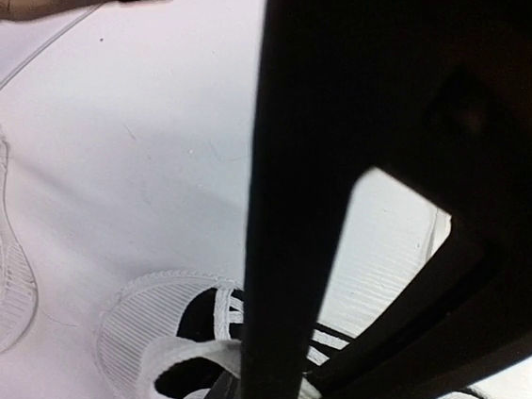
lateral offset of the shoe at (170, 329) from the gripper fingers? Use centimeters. left by 6.1
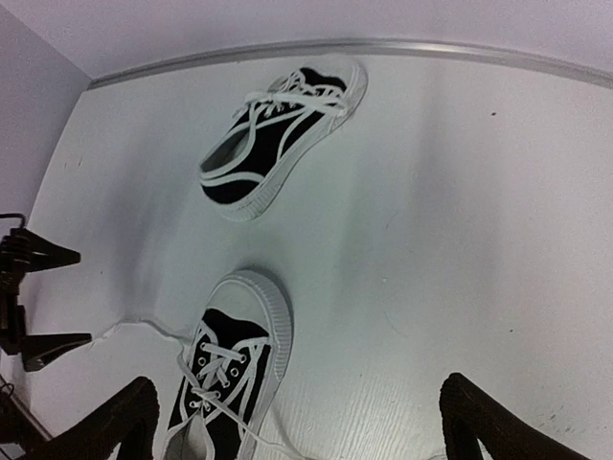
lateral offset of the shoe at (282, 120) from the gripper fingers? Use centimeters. left by 2.0
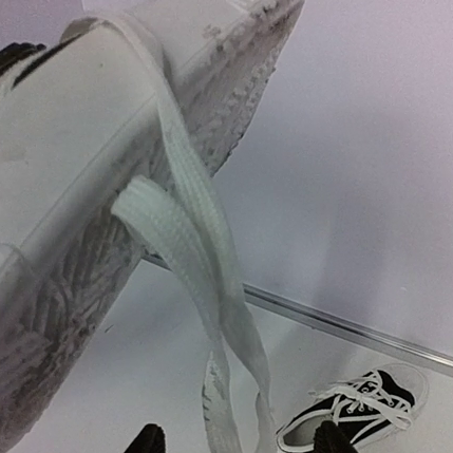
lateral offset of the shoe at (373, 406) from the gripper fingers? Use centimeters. right by 15.1
